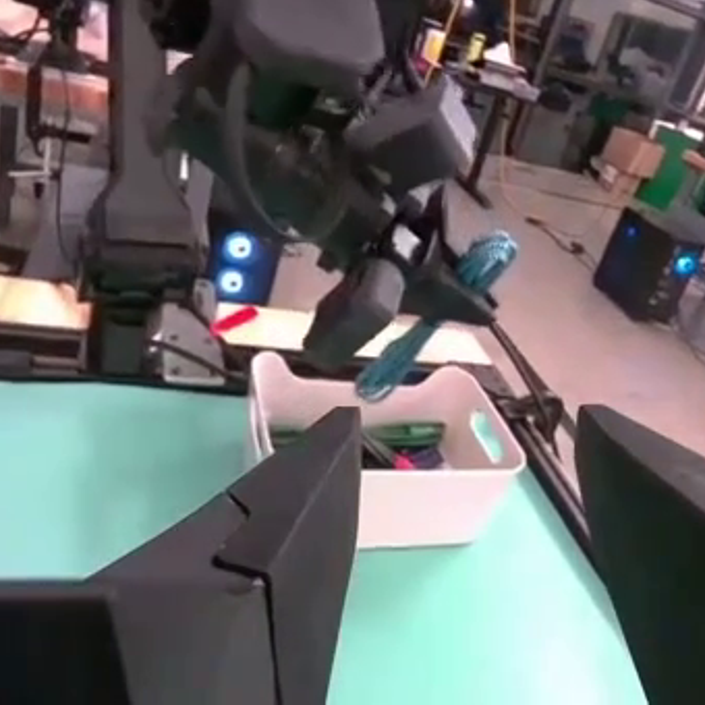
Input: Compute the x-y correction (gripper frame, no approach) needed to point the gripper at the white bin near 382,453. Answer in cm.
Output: The gripper should go 4.1cm to the left and 22.8cm down.
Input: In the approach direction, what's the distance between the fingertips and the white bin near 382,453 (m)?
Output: I'd say 0.371m.
